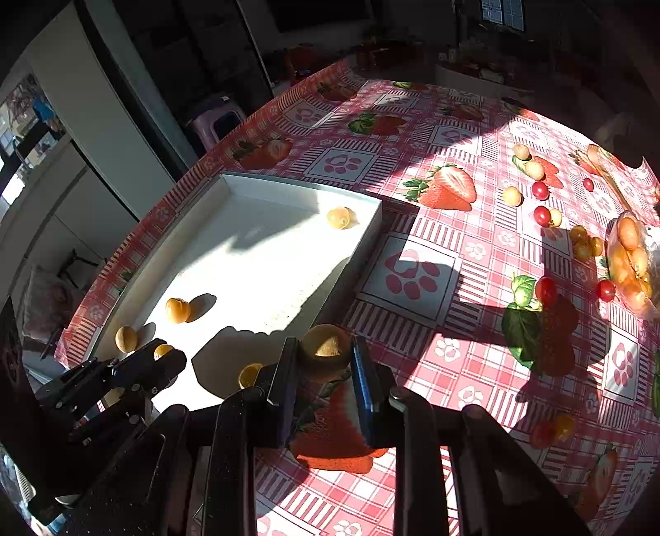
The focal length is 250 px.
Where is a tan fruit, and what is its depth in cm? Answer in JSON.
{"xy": [324, 354], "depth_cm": 10.9}
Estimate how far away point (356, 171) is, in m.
0.282
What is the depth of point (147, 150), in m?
0.882
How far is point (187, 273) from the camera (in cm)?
24.9
